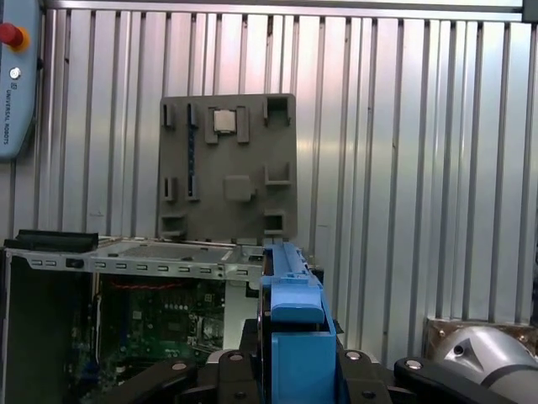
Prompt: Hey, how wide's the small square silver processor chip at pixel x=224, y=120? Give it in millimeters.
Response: In reality, the small square silver processor chip at pixel x=224, y=120 is 31 mm wide.

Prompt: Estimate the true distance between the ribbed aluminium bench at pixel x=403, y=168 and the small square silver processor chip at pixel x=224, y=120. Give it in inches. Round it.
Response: Measured point to point, the ribbed aluminium bench at pixel x=403, y=168 and the small square silver processor chip at pixel x=224, y=120 are 11 in apart.

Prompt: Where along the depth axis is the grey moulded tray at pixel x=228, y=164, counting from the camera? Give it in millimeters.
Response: Measured from the camera, the grey moulded tray at pixel x=228, y=164 is 507 mm away.

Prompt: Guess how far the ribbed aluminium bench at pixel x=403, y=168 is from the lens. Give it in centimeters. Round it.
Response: The camera is separated from the ribbed aluminium bench at pixel x=403, y=168 by 51 cm.

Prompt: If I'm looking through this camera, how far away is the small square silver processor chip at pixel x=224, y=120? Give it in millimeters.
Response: The small square silver processor chip at pixel x=224, y=120 sits 497 mm from the camera.

